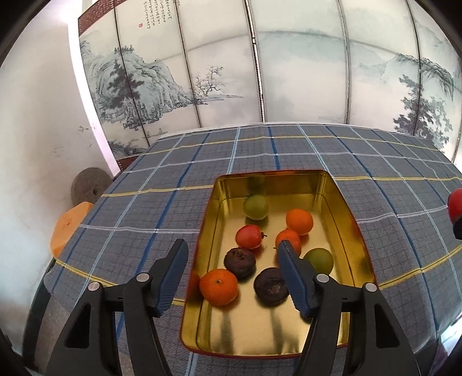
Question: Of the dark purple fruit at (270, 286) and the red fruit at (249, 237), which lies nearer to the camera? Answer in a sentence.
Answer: Comparing the dark purple fruit at (270, 286) and the red fruit at (249, 237), the smaller distance from the camera belongs to the dark purple fruit.

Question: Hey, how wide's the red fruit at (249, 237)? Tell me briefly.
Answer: Width-wise, the red fruit at (249, 237) comes in at 0.033 m.

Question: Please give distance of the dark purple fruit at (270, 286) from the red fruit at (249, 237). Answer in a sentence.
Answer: The red fruit at (249, 237) lies at a distance from the dark purple fruit at (270, 286) of about 0.068 m.

